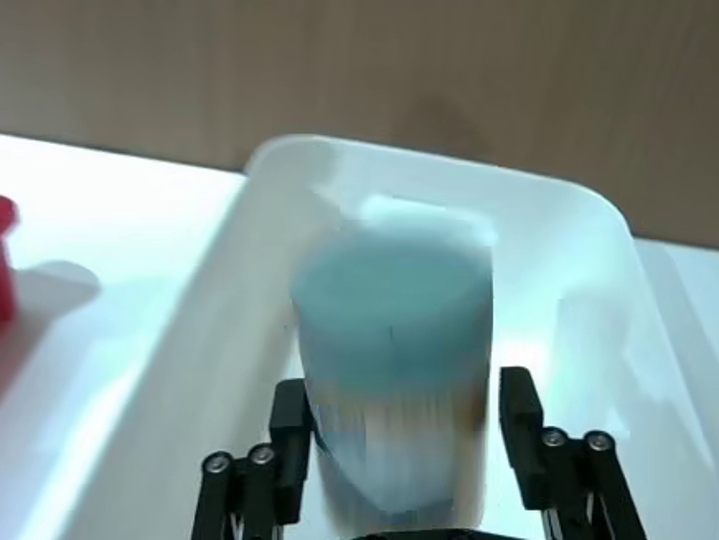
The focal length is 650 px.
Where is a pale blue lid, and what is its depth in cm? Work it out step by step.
Position in the image: (394, 307)
Edge pixels: (297, 312), (490, 312)
Size in pixels = 490 - 297 = 193 px
Physical size: about 3.9 cm
Depth = focal length * physical size / size in pixels = 650 * 3.9 / 193 = 13.1 cm
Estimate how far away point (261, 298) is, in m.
0.357
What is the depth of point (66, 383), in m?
0.343
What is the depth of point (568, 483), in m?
0.128
